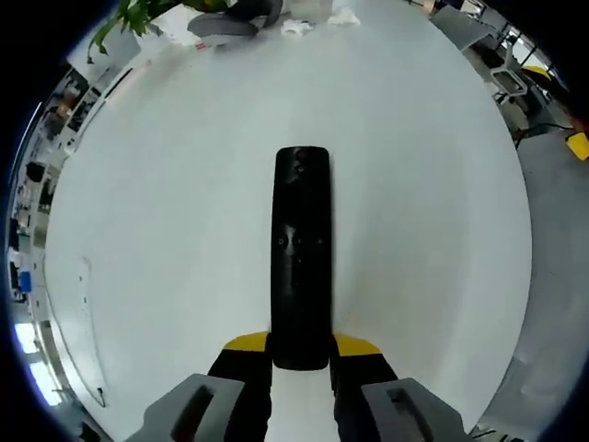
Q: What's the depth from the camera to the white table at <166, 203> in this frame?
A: Depth: 14.0cm.
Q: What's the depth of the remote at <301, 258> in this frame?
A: Depth: 10.9cm.
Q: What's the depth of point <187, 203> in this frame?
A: Depth: 13.9cm.
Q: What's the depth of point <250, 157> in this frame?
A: Depth: 14.1cm.
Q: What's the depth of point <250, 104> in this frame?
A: Depth: 14.9cm.
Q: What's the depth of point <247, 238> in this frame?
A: Depth: 13.3cm.
